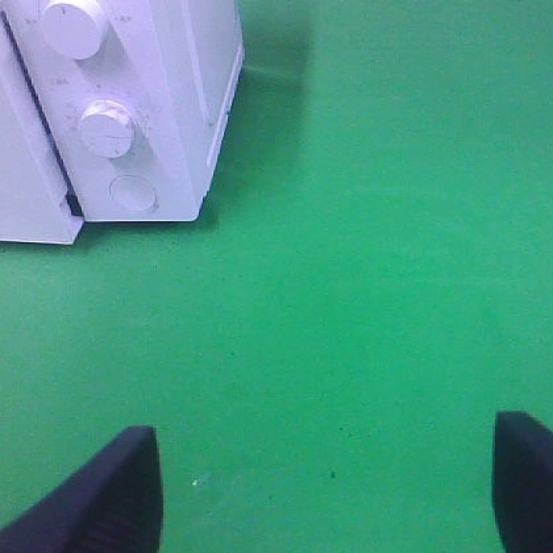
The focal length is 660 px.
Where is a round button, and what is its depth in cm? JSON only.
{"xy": [73, 25], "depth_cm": 39.8}
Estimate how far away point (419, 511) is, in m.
0.371
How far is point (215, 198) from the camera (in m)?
0.576
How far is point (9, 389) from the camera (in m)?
0.441
